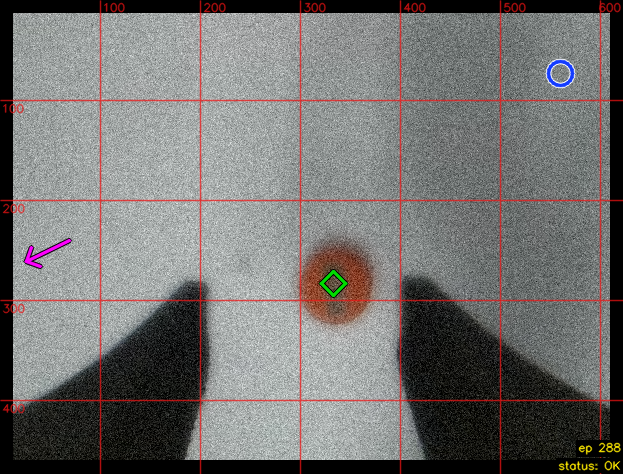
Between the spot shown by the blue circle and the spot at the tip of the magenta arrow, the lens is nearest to the spot shown by the blue circle.
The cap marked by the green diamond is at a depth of 18.4 cm.
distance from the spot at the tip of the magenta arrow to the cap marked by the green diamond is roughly 14.2 cm
